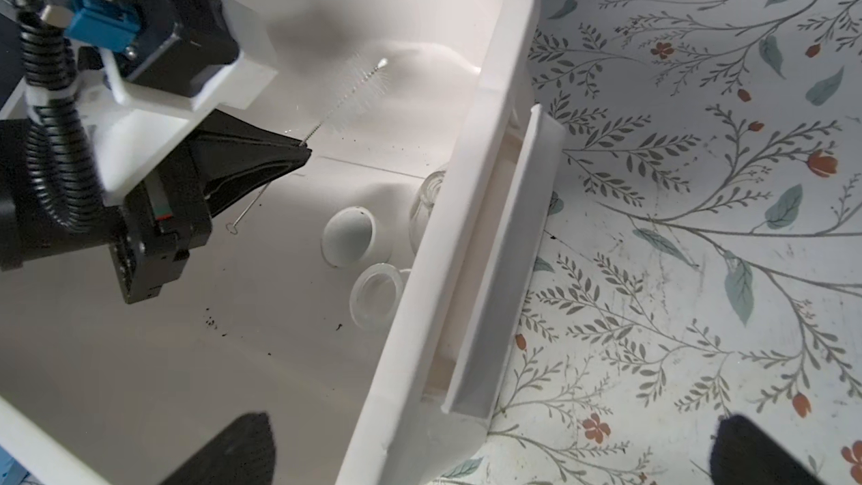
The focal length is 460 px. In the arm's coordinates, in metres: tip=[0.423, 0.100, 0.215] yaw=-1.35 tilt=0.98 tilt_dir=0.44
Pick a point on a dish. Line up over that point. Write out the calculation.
Dish: at (347, 234)
Where the gripper would land: (596, 434)
Offset right in the picture ~ -0.157 m
Offset up in the picture ~ 0.121 m
Picture right, in the arm's axes = (cos(yaw), sin(yaw)) = (cos(-1.35), sin(-1.35)) = (0.219, -0.976)
Picture up, in the arm's axes = (-sin(yaw), cos(yaw)) = (0.976, 0.219)
Move = offset right * picture right + offset up * picture up = -0.157 * (0.219, -0.976) + 0.121 * (0.976, 0.219) = (0.084, 0.180) m
Goal = tip + move = (0.423, 0.100) + (0.084, 0.180) = (0.507, 0.280) m
Distance to move = sqrt(0.084**2 + 0.180**2) = 0.199 m
Lined up already (within 0.02 m)? 0.199 >= 0.02, so no
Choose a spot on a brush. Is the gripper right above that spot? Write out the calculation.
Brush: at (359, 84)
Where the gripper would land: (596, 434)
Offset right in the picture ~ -0.123 m
Offset up in the picture ~ 0.196 m
Picture right, in the arm's axes = (cos(yaw), sin(yaw)) = (cos(-1.35), sin(-1.35)) = (0.219, -0.976)
Picture up, in the arm's axes = (-sin(yaw), cos(yaw)) = (0.976, 0.219)
Move = offset right * picture right + offset up * picture up = -0.123 * (0.219, -0.976) + 0.196 * (0.976, 0.219) = (0.164, 0.163) m
Goal = tip + move = (0.423, 0.100) + (0.164, 0.163) = (0.587, 0.263) m
Distance to move = sqrt(0.164**2 + 0.163**2) = 0.231 m
Lined up (within 0.02 m)? 0.231 >= 0.02, so no
